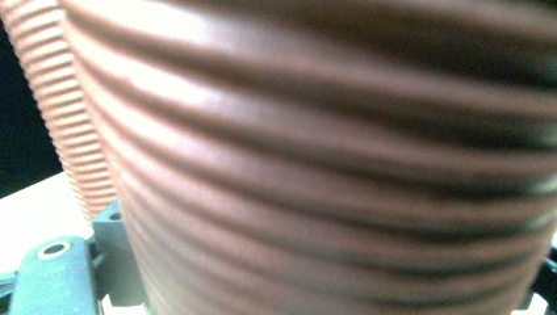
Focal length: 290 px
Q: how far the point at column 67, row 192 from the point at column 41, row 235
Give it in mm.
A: Approx. 79 mm
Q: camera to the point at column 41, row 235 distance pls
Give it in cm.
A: Approx. 33.8 cm
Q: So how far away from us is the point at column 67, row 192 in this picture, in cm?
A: Approx. 40.1 cm
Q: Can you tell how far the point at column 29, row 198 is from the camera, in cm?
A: Approx. 39.5 cm
